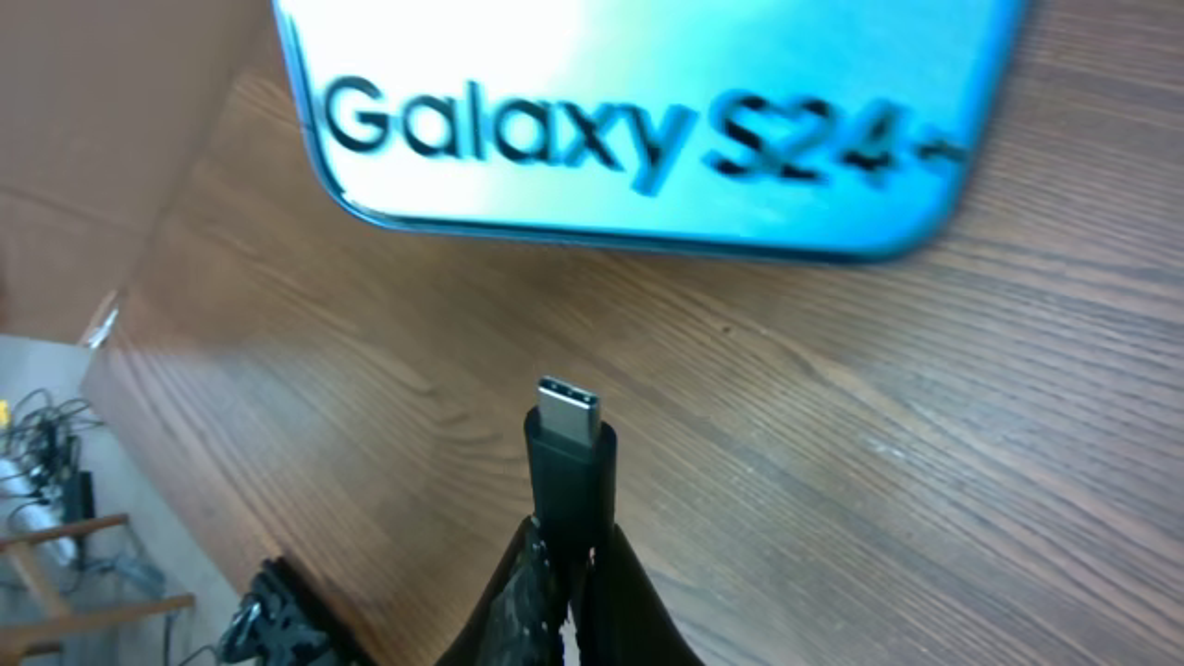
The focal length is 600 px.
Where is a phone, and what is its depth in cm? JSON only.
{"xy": [753, 128], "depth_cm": 6.5}
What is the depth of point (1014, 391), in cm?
32.6
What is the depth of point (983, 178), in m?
0.352
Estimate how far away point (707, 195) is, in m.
0.069
